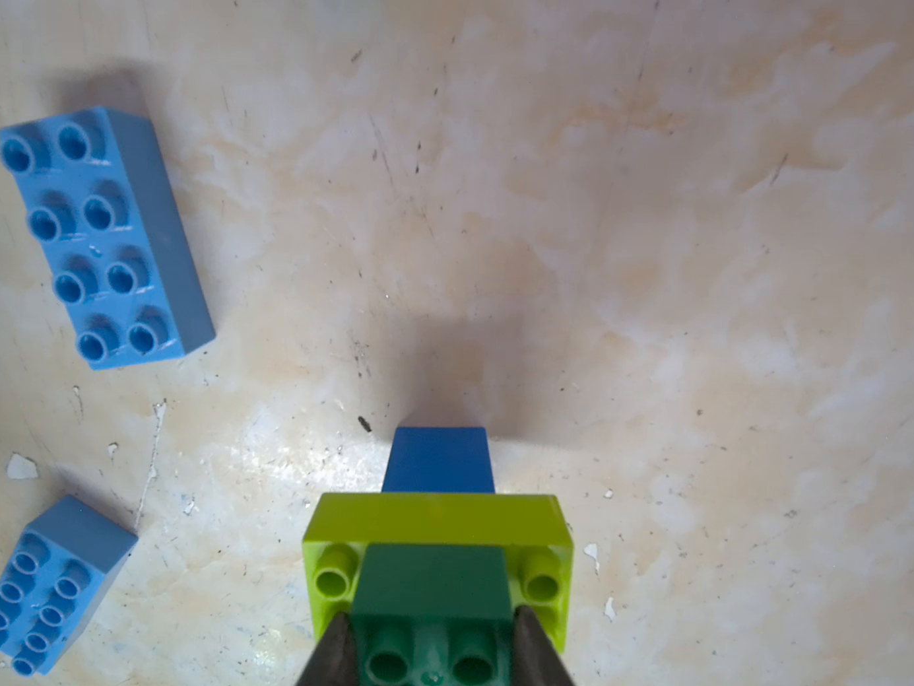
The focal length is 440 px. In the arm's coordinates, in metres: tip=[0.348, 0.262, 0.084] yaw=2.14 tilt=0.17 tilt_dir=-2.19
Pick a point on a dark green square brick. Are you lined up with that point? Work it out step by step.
Dark green square brick: pixel (433, 583)
Where the gripper would land: (431, 636)
Error right in the picture ~ 0.001 m
Error up in the picture ~ 0.017 m
Picture right, in the arm's axes = (cos(yaw), sin(yaw)) = (cos(2.14), sin(2.14)) = (-0.539, 0.842)
Picture up, in the arm's axes = (-sin(yaw), cos(yaw)) = (-0.842, -0.539)
Move = error right * picture right + error up * picture up = 0.001 * (-0.539, 0.842) + 0.017 * (-0.842, -0.539) = (-0.015, -0.008) m
Target = tip + move = (0.348, 0.262) + (-0.015, -0.008) = (0.333, 0.254) m
Distance to move = sqrt((-0.015)**2 + (-0.008)**2) = 0.017 m
Lined up (within 0.02 m)? 0.017 < 0.02, so yes
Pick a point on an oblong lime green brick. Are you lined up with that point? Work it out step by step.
Oblong lime green brick: pixel (436, 522)
Where the gripper would land: (431, 636)
Error right in the picture ~ 0.001 m
Error up in the picture ~ 0.020 m
Picture right, in the arm's axes = (cos(yaw), sin(yaw)) = (cos(2.14), sin(2.14)) = (-0.539, 0.842)
Picture up, in the arm's axes = (-sin(yaw), cos(yaw)) = (-0.842, -0.539)
Move = error right * picture right + error up * picture up = 0.001 * (-0.539, 0.842) + 0.020 * (-0.842, -0.539) = (-0.017, -0.010) m
Target = tip + move = (0.348, 0.262) + (-0.017, -0.010) = (0.331, 0.252) m
Distance to move = sqrt((-0.017)**2 + (-0.010)**2) = 0.01972 m
Lined up (within 0.02 m)? 0.01972 < 0.02, so yes
